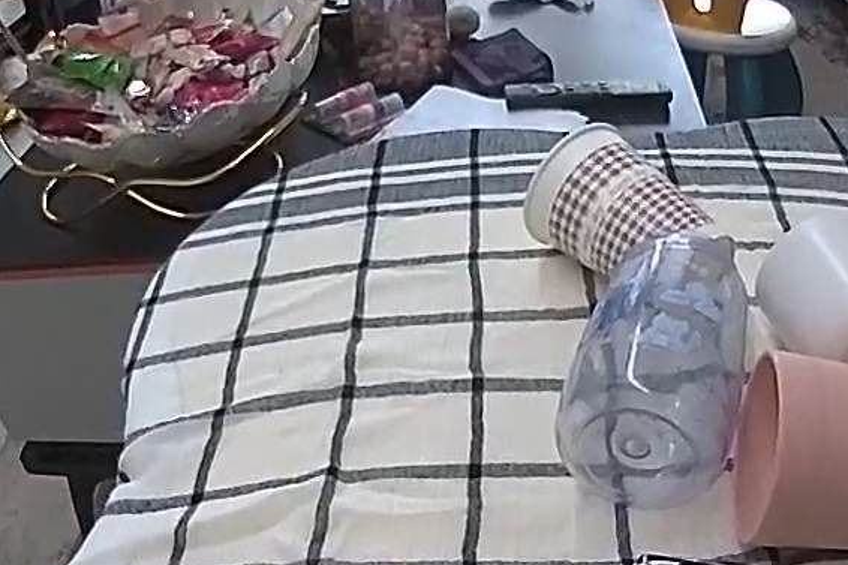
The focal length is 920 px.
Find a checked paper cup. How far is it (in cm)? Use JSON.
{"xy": [607, 213], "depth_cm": 44.4}
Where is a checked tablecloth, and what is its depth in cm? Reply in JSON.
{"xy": [330, 498], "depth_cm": 38.3}
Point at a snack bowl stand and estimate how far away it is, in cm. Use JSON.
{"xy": [165, 63], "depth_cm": 75.5}
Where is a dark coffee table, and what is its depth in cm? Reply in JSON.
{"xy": [600, 18], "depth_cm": 104.2}
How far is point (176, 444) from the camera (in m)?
0.413
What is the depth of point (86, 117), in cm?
69.7
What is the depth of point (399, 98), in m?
0.846
